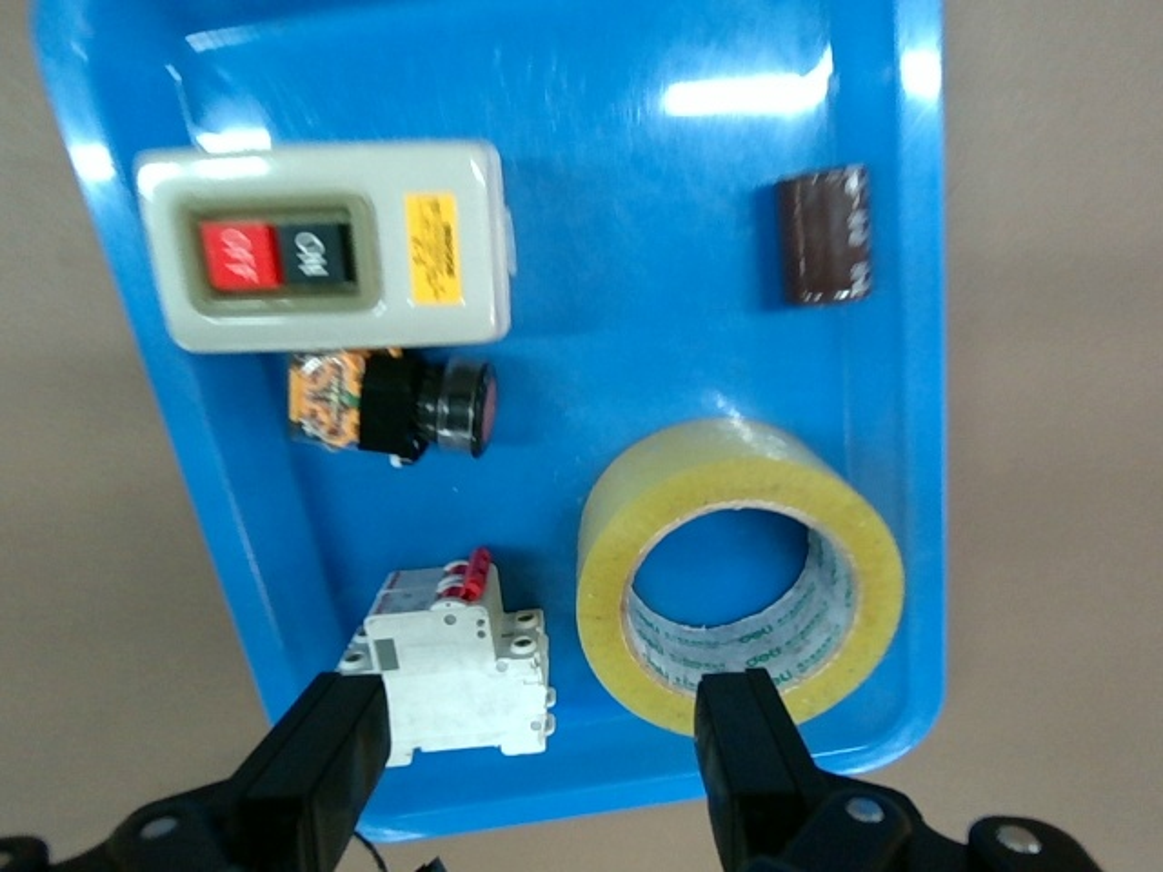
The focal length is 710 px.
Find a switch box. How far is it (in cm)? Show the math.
Pixel: (293, 246)
Opposite edges: (152, 253), (511, 241)
Span in pixels = √((511 - 152)² + (253 - 241)²) = 359 px
Physical span ≈ 10.0 cm
Distance = focal length · physical span / span in pixels = 710 · 10.0 / 359 = 19.8 cm
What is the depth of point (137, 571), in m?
0.282
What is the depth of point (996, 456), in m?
0.280
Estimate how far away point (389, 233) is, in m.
0.196
